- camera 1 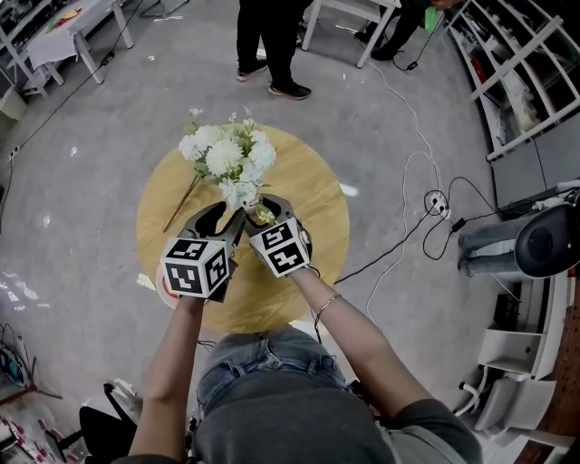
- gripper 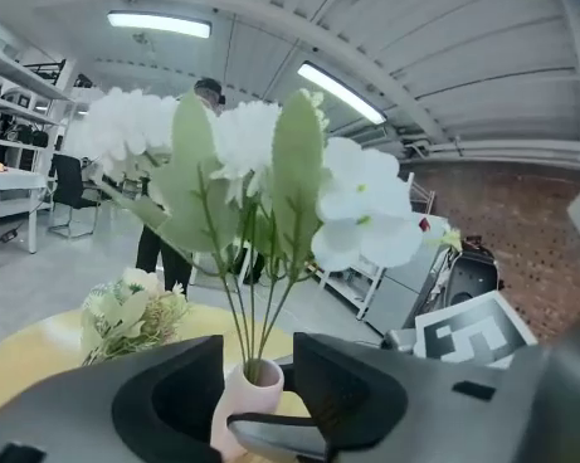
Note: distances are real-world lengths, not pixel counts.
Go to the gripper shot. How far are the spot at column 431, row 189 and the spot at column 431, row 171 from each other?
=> ~0.30 m
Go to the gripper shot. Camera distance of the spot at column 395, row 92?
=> The depth is 1.90 m.
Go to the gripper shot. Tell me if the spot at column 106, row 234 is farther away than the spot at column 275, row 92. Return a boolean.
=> false
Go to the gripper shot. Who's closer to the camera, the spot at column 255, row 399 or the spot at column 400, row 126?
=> Looks like the spot at column 255, row 399.
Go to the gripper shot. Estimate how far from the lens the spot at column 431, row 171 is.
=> Depth: 2.68 m.
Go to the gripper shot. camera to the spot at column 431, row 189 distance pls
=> Approximately 2.64 m.
